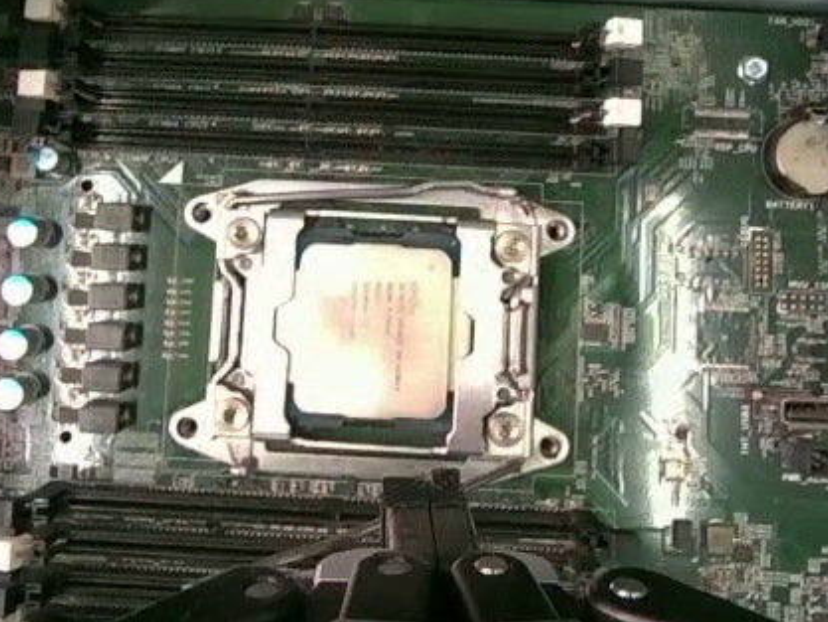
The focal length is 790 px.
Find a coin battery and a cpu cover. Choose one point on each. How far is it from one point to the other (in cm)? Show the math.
Coin battery: at (805, 154), depth ≈ 20.5 cm
Cpu cover: at (517, 316), depth ≈ 20.1 cm
Difference in the image plane ≈ 8.7 cm
Depth difference = 20.5 - 20.1 = 0.4 cm
Distance = √(difference in the image plane² + depth difference²) = √(8.7² + 0.4²) = 8.7 cm
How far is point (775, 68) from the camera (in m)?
0.213
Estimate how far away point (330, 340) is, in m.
0.199
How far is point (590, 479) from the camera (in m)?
0.203
